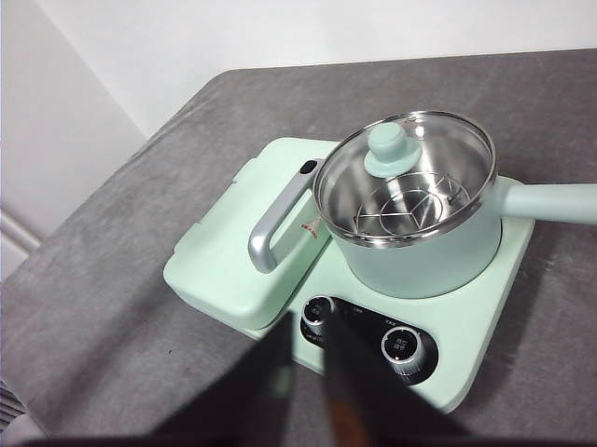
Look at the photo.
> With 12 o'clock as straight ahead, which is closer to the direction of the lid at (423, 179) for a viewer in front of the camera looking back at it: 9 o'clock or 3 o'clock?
9 o'clock
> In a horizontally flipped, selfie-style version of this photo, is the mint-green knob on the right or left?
left
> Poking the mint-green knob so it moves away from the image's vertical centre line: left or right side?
left
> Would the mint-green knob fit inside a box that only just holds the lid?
yes
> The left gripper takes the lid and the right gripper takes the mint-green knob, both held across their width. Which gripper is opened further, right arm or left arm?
left arm
